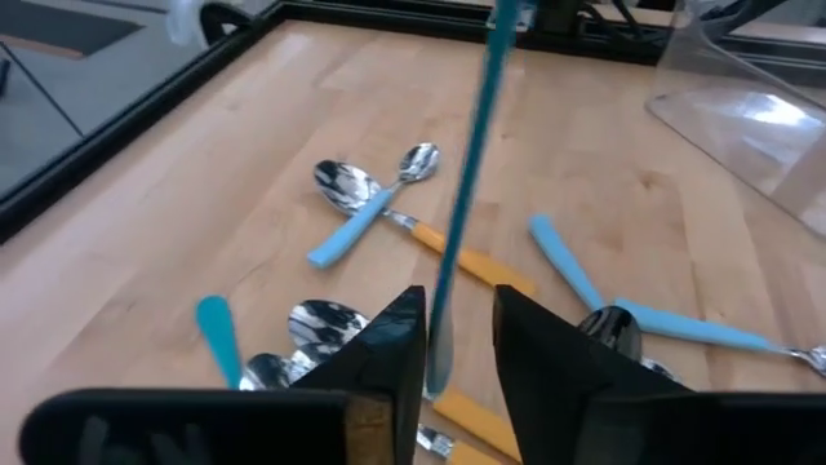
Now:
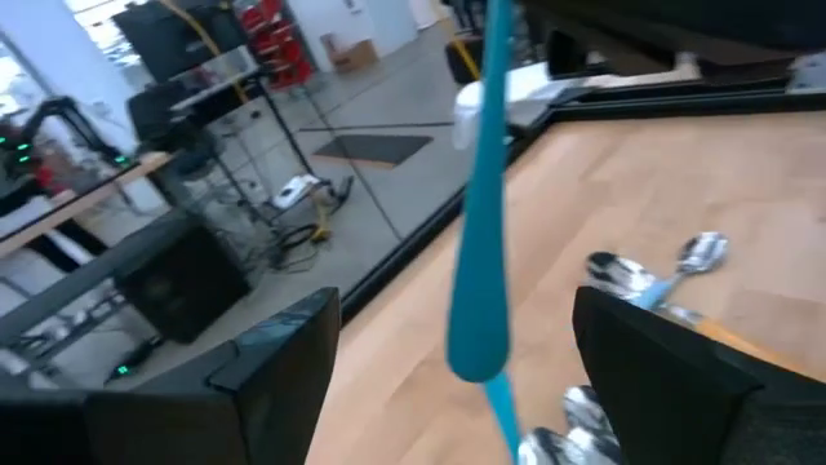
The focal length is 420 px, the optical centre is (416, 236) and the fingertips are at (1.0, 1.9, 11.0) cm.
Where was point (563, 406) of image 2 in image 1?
[288, 327]
